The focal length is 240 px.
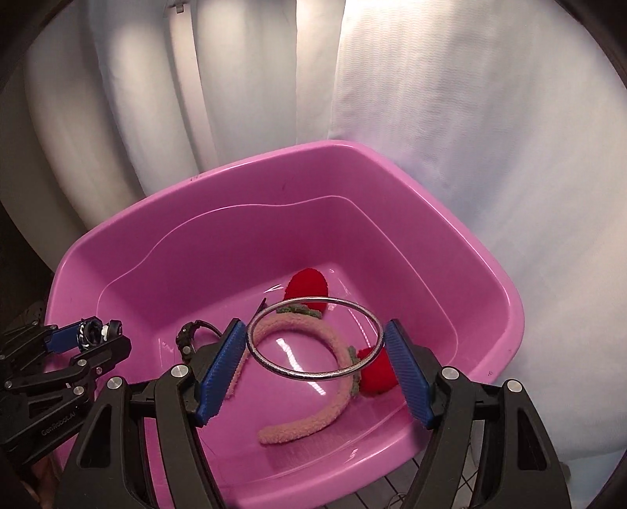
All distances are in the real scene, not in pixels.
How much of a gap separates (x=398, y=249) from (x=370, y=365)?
12.7 cm

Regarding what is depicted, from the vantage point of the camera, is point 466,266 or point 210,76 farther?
point 210,76

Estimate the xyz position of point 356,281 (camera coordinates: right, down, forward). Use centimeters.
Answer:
(5.6, 1.9, 31.5)

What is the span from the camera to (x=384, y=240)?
23.7 centimetres

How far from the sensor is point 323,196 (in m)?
0.27

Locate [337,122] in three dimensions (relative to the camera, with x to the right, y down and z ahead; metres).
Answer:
(0.025, -0.152, 0.221)

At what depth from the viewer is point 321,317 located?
0.949 feet

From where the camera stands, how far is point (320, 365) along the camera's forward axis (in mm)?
276

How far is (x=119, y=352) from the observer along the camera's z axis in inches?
4.89

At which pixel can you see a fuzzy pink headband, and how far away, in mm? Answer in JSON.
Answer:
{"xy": [305, 423], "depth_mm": 215}

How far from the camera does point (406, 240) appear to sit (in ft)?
0.68

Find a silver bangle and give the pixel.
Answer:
(313,338)

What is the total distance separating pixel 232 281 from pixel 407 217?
22.5cm

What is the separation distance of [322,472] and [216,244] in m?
0.24

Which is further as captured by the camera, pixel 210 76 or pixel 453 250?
pixel 210 76

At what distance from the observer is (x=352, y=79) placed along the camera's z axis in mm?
165

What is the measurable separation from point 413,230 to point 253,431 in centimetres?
27.4

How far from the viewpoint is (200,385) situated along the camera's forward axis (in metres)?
0.07

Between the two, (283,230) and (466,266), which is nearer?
(466,266)
